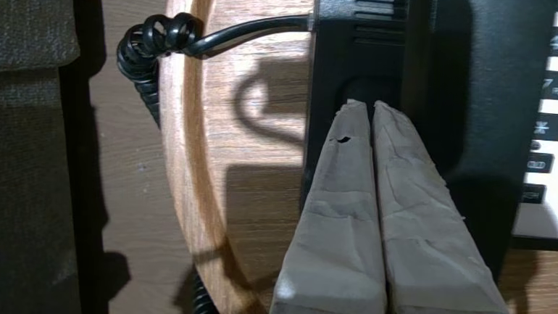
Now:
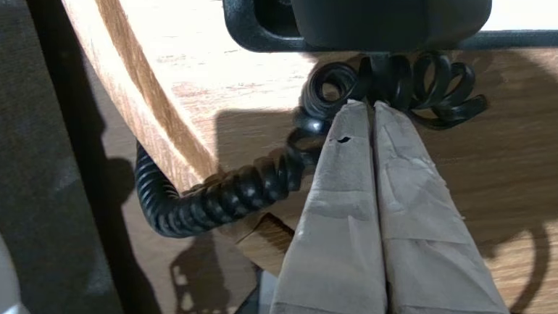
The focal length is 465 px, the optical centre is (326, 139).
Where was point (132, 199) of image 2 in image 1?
[120, 294]
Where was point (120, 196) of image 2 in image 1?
[110, 291]
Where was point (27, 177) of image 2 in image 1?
[31, 269]
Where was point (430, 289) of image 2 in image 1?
on the gripper
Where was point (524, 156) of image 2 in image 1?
out of view
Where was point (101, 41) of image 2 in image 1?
[191, 206]
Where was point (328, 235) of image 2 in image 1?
on the gripper
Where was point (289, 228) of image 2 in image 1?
out of view
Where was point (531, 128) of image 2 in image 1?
[524, 300]
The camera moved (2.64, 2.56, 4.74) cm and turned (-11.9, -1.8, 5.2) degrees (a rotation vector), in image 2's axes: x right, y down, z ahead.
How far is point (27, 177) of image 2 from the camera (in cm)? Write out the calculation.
In image 1: (31, 269)
Lens distortion: small
Corrected for the turn = (31, 269) rotated by (11.9, 1.8, -5.2) degrees = (70, 192)
Parallax in x = 70 - 27 = 43 px
Pixels from centre = 70 - 326 = -256 px
Depth = (focal length * move right - pixels from centre * move ahead) / parallax = (465 * 2.64 - (-256) * 4.74) / 43 = (1227.6 - (-1213.44)) / 43 = 2441.04 / 43 = 56.8 cm
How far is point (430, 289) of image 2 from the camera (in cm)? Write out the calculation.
In image 1: it moves with the camera, so can't triangulate
Depth ≈ 8.2 cm
